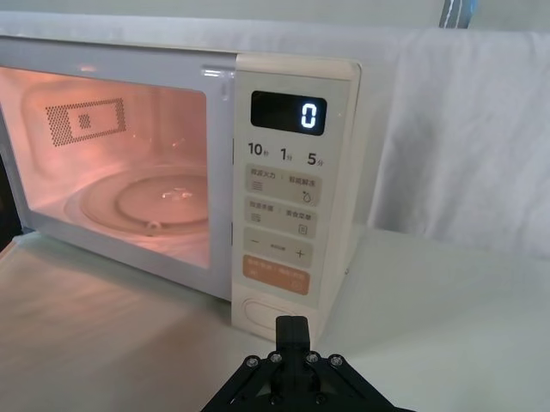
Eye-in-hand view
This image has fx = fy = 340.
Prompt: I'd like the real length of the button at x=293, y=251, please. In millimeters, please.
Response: Roughly 60 millimeters.

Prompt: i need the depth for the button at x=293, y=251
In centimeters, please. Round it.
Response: Estimated at 27 centimeters.

